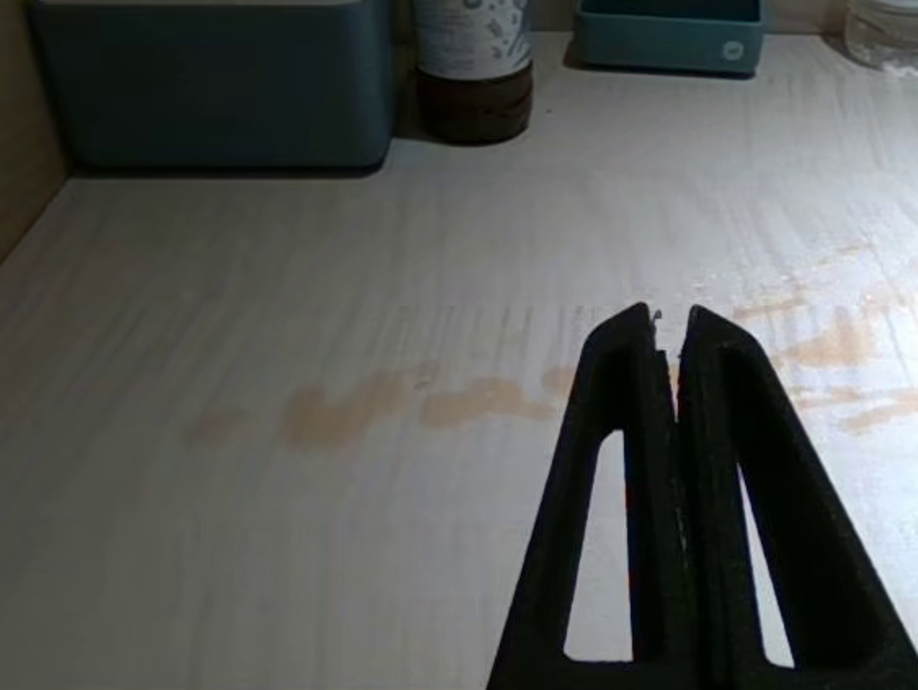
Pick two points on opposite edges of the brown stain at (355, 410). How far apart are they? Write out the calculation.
Real span ~ 4.9 cm
Edges: (281, 427), (409, 399)
Span in pixels = sqrt((409 - 281)**2 + (427 - 399)**2) = 131 px
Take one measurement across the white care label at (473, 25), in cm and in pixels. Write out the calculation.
Real span ~ 5.7 cm
Edges: (415, 29), (527, 22)
Span in pixels = sqrt((527 - 415)**2 + (29 - 22)**2) = 112 px
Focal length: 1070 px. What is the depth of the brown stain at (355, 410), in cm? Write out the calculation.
Depth = focal length * real span / span in pixels = 1070 * 4.9 / 131 = 40.0 cm
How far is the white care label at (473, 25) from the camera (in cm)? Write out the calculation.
Depth = focal length * real span / span in pixels = 1070 * 5.7 / 112 = 54.5 cm
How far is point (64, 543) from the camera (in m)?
0.355
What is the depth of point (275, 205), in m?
0.526
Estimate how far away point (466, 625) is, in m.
0.331
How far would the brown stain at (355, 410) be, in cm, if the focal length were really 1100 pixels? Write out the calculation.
Depth = focal length * real span / span in pixels = 1100 * 4.9 / 131 = 41.1 cm
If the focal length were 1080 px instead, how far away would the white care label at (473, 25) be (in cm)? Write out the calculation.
Depth = focal length * real span / span in pixels = 1080 * 5.7 / 112 = 55.0 cm
